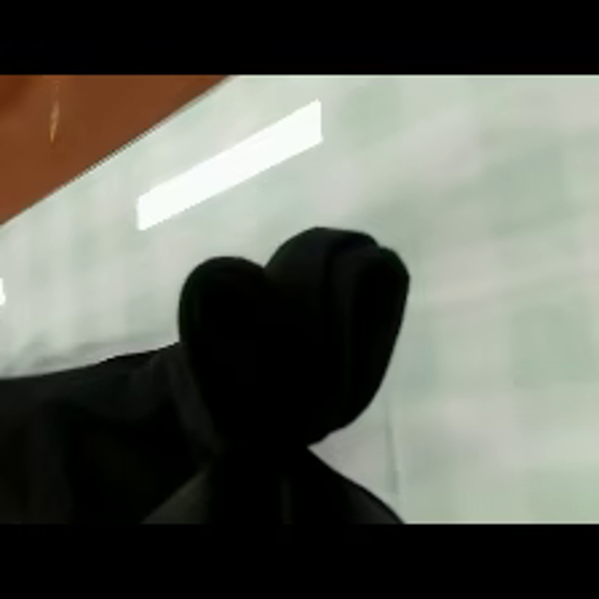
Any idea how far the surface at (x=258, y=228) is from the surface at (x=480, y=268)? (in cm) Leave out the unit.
15.7
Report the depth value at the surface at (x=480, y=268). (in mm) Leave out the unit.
307
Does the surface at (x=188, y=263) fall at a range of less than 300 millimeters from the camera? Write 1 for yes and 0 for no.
0
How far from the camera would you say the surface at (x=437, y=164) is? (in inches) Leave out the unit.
12.9
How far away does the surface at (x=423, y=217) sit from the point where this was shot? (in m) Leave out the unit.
0.331
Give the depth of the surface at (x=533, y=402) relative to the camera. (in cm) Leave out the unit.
28.7
